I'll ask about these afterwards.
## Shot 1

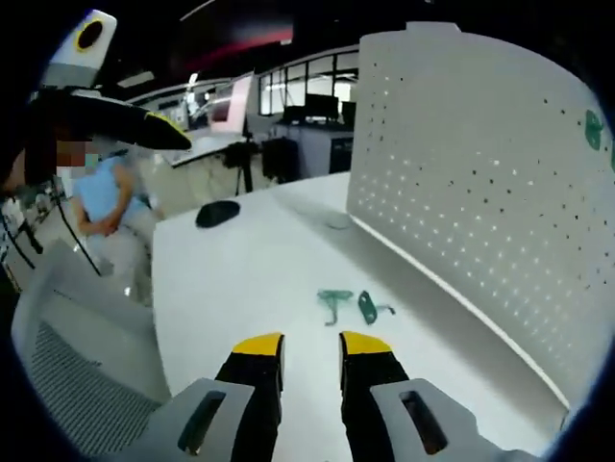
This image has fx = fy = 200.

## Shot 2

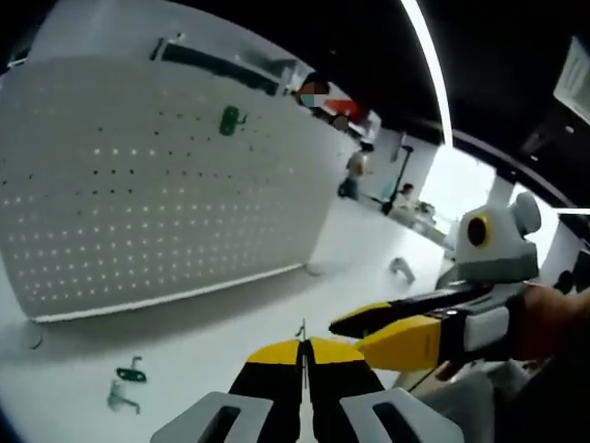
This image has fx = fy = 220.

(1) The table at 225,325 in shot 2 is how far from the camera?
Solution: 338 mm
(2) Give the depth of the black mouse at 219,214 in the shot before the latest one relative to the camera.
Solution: 384 mm
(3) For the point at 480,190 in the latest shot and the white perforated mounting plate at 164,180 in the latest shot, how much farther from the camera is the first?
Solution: 3574 mm
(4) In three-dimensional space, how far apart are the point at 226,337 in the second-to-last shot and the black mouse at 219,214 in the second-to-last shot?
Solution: 262 mm
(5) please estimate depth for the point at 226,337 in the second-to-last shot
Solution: 199 mm
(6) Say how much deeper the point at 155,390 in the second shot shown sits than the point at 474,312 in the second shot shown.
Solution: 97 mm
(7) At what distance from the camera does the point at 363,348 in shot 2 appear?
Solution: 89 mm
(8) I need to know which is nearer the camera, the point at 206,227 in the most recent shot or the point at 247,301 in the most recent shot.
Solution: the point at 206,227 in the most recent shot
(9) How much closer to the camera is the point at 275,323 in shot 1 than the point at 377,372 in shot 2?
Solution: 96 mm
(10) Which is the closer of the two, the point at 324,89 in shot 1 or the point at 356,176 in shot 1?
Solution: the point at 356,176 in shot 1
